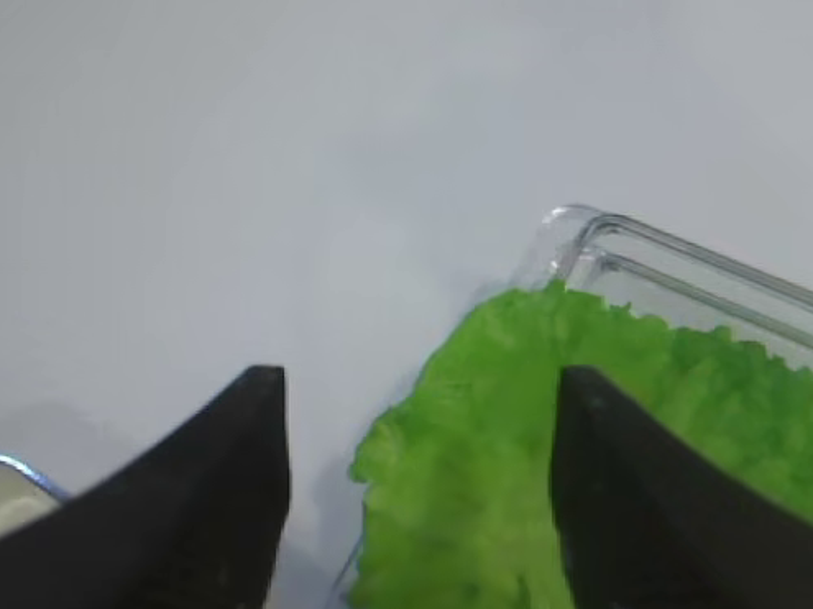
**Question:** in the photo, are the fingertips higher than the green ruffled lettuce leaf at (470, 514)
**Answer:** yes

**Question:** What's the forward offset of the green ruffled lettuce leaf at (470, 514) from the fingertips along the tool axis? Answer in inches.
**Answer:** 1.7

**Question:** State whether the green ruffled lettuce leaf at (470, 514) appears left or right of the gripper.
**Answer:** right

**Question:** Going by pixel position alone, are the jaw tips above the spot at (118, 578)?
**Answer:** yes

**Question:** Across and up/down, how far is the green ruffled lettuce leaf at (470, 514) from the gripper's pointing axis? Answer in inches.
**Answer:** 0.5 right, then 2.1 down

